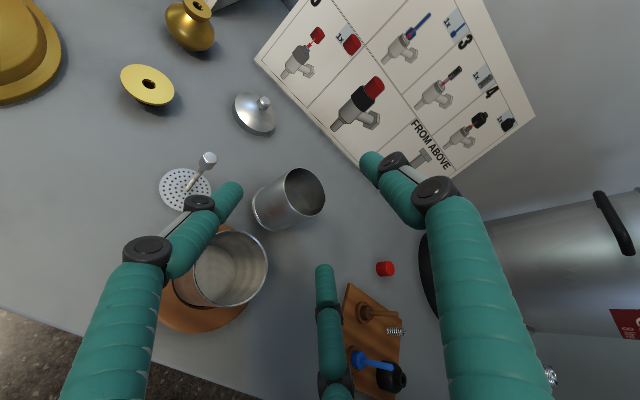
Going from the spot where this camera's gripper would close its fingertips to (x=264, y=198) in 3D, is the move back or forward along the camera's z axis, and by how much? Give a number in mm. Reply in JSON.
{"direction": "forward", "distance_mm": 97}

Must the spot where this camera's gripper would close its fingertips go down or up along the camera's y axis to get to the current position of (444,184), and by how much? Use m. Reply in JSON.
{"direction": "up", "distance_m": 0.017}

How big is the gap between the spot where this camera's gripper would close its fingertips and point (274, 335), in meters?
0.176

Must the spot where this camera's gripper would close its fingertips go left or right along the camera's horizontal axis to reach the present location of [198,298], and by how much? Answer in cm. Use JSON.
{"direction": "left", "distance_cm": 8.2}

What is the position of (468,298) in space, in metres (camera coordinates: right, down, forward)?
(0.031, 0.021, 0.049)

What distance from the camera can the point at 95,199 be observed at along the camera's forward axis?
7.84 inches

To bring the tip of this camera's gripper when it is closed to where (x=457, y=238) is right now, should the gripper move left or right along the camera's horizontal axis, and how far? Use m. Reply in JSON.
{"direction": "right", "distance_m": 0.044}

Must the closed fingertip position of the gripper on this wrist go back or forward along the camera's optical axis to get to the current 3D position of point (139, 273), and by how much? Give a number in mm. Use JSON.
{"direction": "back", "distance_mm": 90}

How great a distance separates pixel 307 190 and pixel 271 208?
2.23 inches

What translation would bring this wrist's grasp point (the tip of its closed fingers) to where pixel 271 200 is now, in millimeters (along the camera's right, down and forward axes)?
(-45, -12, 86)

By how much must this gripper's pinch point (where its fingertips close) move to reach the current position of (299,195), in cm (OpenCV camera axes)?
(-1.9, -1.8, 13.8)

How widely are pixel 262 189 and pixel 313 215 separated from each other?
0.256 ft

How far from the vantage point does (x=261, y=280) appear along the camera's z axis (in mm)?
195

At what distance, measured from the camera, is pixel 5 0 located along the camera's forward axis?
18.2 cm

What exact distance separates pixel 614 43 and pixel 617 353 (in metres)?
0.894

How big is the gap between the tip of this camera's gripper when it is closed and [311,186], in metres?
0.122

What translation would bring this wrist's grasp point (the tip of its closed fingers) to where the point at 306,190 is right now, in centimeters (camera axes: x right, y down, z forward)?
(-0.9, -2.4, 12.7)

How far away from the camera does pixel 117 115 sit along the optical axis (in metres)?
0.228

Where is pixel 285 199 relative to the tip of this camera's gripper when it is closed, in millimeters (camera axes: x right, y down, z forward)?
(-27, -13, 68)

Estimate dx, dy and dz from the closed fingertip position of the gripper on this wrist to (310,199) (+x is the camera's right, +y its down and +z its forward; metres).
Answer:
(-0.004, -0.013, 0.125)
